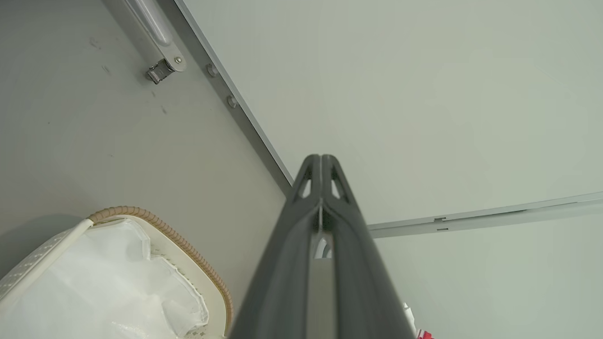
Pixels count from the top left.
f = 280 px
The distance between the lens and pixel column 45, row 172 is 41 centimeters.
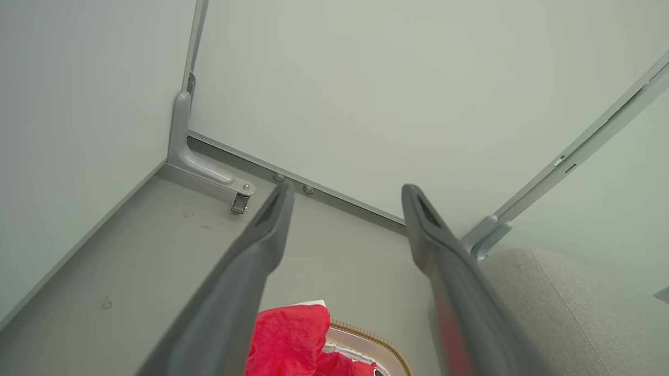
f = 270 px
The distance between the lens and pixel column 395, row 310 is 71 centimeters.
